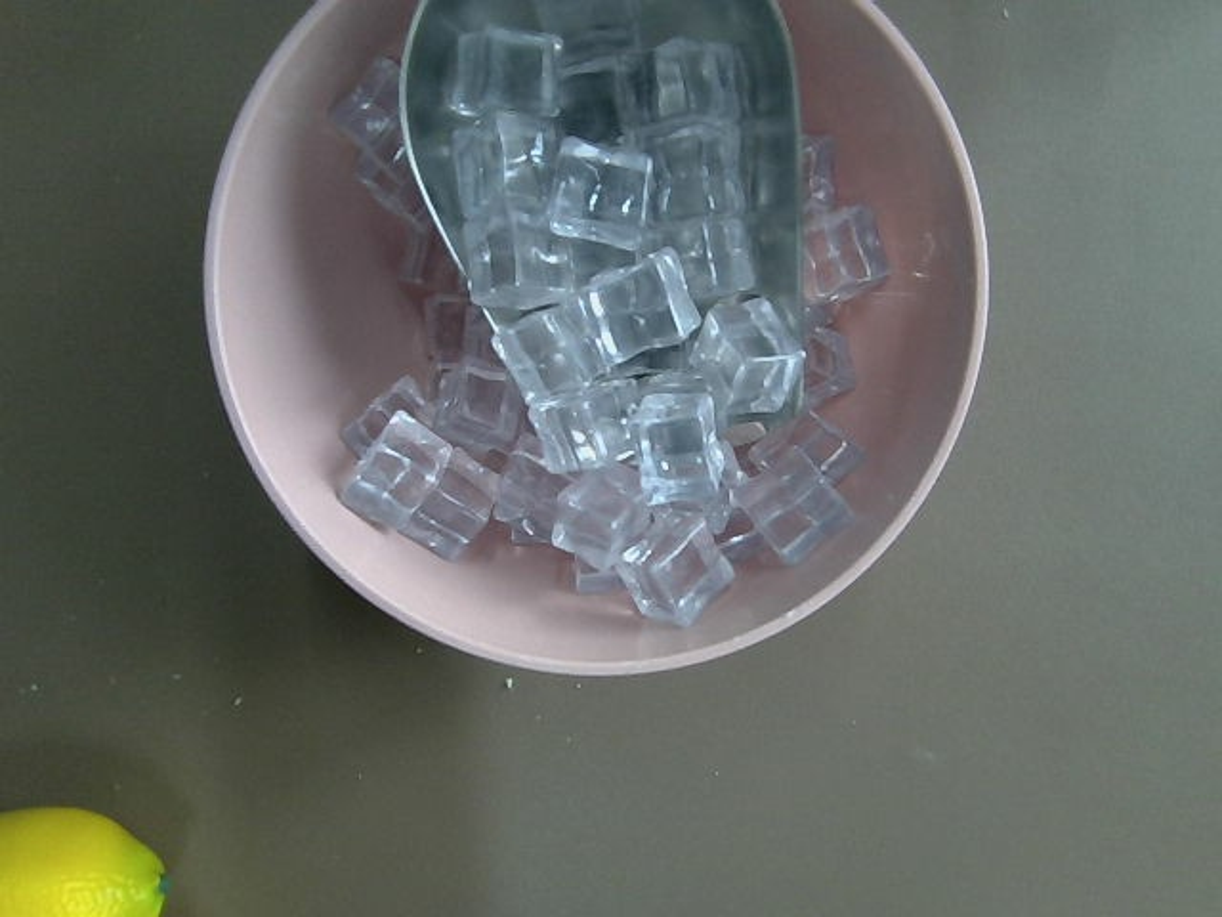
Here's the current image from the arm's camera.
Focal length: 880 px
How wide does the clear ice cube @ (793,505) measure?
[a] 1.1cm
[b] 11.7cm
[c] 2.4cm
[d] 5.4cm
[c] 2.4cm
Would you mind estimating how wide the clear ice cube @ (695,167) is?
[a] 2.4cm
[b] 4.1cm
[a] 2.4cm
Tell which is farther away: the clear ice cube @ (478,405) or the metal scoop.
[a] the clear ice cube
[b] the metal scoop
[a] the clear ice cube
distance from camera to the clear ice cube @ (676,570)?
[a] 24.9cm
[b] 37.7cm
[a] 24.9cm
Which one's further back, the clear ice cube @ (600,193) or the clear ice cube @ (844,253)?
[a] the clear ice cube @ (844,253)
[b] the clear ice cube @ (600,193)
[a] the clear ice cube @ (844,253)
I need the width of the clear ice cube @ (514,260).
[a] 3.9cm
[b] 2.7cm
[b] 2.7cm
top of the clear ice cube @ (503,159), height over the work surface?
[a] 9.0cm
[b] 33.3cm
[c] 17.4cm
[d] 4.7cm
[a] 9.0cm
